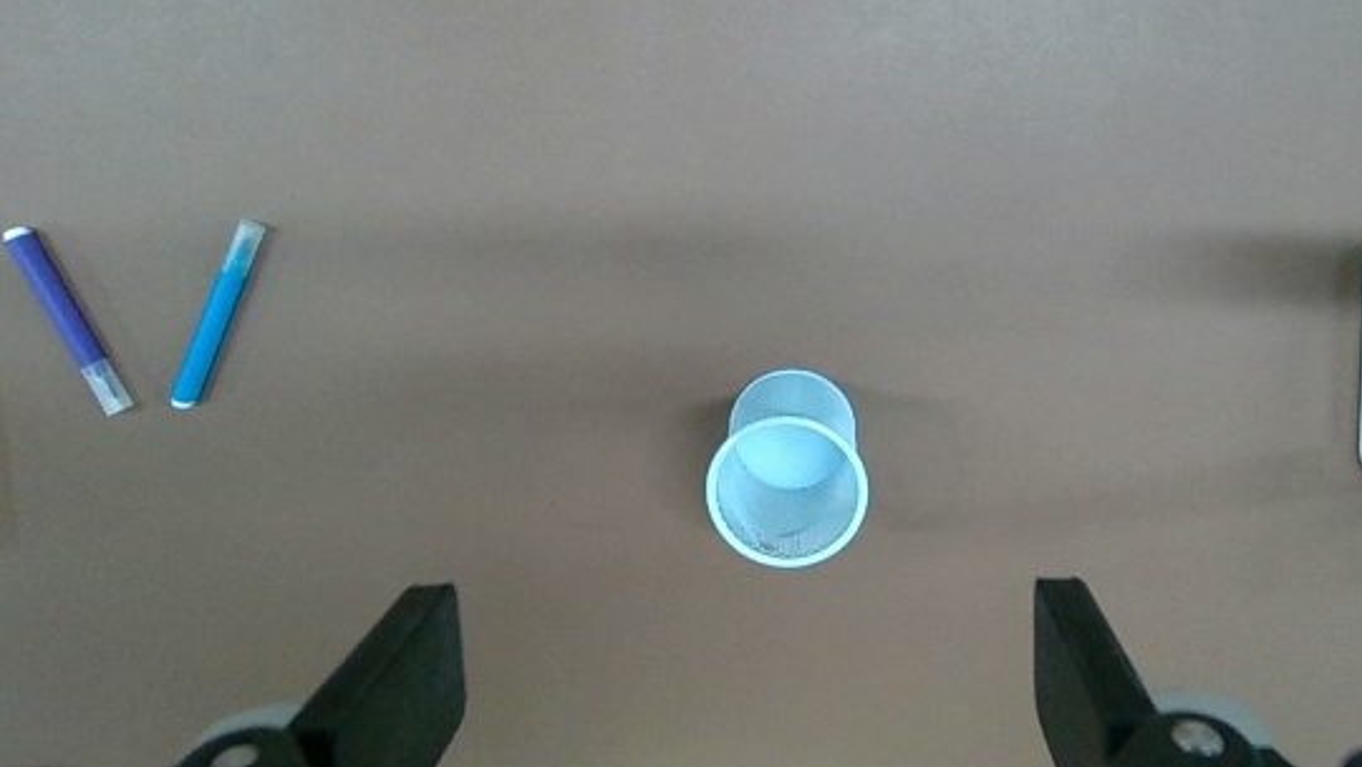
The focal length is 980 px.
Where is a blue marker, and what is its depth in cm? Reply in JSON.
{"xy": [238, 263], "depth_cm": 62.0}
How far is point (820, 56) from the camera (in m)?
0.603
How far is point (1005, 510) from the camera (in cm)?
64.7
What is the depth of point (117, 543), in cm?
65.9
